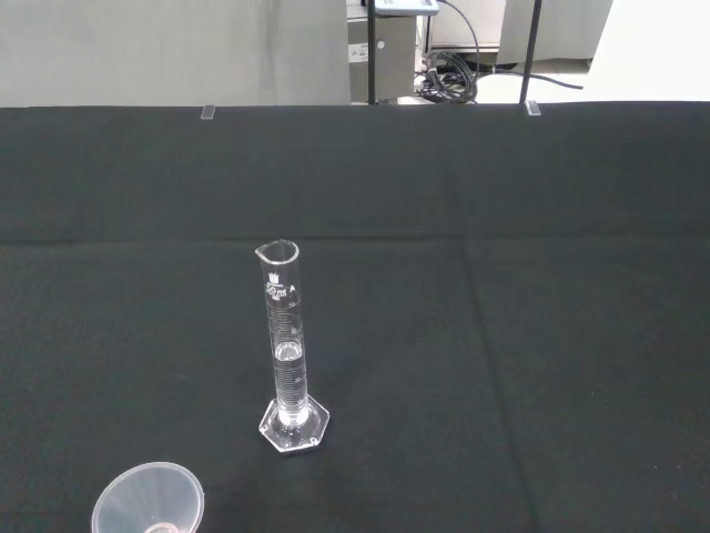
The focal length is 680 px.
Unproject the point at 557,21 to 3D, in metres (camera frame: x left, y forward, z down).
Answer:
(-0.796, 2.729, -0.983)

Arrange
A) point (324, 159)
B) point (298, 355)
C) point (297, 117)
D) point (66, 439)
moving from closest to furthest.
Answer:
point (298, 355), point (66, 439), point (324, 159), point (297, 117)

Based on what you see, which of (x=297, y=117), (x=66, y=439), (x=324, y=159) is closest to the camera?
(x=66, y=439)

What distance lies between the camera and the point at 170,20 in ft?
5.45

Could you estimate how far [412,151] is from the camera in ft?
3.12

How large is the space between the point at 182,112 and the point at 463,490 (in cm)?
72.8

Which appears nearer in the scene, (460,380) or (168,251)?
(460,380)

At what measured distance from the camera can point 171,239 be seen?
2.620ft

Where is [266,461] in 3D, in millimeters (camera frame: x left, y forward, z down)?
(77, 572, 163)

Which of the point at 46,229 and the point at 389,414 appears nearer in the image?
the point at 389,414

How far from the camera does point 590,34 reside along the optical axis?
275.0 centimetres

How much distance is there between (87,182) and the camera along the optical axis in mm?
886

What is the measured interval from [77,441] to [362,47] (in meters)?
1.79

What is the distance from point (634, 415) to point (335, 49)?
159.3cm

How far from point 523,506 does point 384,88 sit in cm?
188.4

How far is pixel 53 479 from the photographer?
21.99 inches

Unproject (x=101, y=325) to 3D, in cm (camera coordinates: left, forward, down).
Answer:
(26.0, 69.1, 5.9)

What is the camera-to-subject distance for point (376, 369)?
648mm

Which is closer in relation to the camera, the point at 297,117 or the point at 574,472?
the point at 574,472

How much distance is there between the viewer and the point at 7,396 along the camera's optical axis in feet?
2.04

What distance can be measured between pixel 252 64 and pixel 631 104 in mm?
1092

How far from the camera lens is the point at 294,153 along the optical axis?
3.108ft

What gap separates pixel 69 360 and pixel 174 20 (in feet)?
4.05
